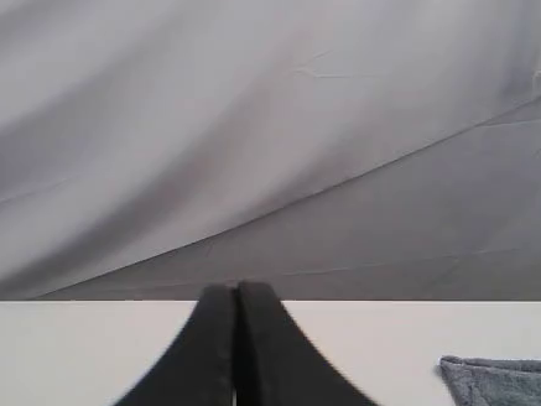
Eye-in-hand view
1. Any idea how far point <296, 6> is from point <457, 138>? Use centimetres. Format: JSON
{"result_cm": 37.1}
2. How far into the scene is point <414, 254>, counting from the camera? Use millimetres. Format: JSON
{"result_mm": 1146}
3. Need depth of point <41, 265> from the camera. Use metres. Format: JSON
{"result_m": 0.969}
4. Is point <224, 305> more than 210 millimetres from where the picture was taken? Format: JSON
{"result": false}
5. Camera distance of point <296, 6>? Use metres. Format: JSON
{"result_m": 0.953}
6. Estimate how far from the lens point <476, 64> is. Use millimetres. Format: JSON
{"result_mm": 1054}
